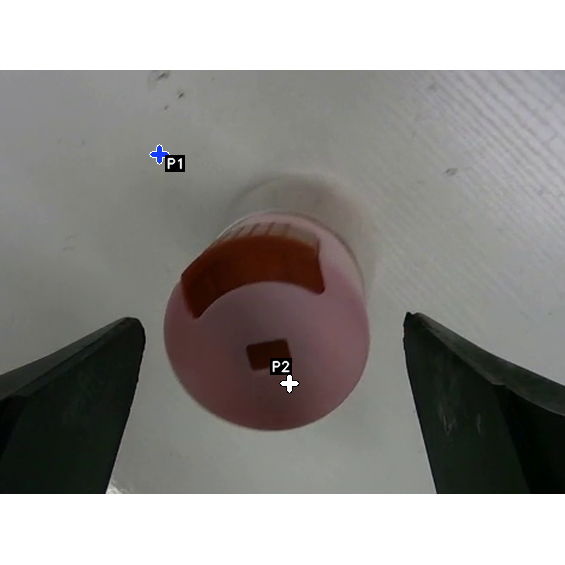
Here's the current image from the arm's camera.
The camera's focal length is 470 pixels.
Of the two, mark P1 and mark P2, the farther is mark P1.
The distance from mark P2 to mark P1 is 13.4cm.
